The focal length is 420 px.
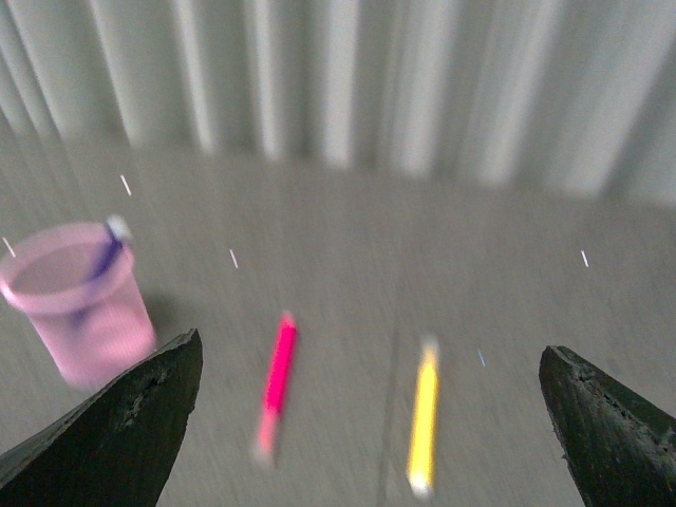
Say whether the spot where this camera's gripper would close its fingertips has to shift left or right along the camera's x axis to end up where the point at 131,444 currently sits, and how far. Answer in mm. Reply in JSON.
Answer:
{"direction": "left", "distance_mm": 43}

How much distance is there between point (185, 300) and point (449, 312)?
0.865 ft

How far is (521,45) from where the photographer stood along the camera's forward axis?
555 millimetres

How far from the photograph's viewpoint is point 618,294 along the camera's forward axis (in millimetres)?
455

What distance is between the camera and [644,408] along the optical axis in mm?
76

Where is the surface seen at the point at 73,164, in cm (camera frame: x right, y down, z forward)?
(-40.9, -14.6, 64.4)

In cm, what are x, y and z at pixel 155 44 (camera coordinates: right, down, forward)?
(-28.0, -32.9, 64.1)

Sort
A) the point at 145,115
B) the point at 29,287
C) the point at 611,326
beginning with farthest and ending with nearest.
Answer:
the point at 145,115, the point at 611,326, the point at 29,287

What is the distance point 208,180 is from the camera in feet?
2.036

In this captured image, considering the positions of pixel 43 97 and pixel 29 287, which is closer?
pixel 29 287

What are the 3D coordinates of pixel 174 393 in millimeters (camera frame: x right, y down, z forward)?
(-33, 27, 85)

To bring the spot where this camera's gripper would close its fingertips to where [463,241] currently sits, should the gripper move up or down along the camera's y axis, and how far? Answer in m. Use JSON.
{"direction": "up", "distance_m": 0.044}

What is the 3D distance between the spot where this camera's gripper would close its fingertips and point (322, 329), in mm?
299

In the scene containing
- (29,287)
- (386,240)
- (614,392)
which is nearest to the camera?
(614,392)

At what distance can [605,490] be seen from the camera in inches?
3.10

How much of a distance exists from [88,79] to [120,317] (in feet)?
1.817

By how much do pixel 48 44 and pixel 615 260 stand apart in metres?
0.855

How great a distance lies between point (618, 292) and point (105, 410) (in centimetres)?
52.1

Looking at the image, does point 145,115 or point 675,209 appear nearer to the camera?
point 675,209

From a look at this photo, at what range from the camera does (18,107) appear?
738 mm

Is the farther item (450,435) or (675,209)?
(675,209)

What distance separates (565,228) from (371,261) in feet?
0.919

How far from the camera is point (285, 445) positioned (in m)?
0.304

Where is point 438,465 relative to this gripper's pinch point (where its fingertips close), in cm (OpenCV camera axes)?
(6.4, 12.4, 19.7)

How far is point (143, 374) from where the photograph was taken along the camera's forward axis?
81 mm

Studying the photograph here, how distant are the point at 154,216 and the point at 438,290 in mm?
366

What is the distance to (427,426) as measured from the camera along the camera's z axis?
31.2 cm
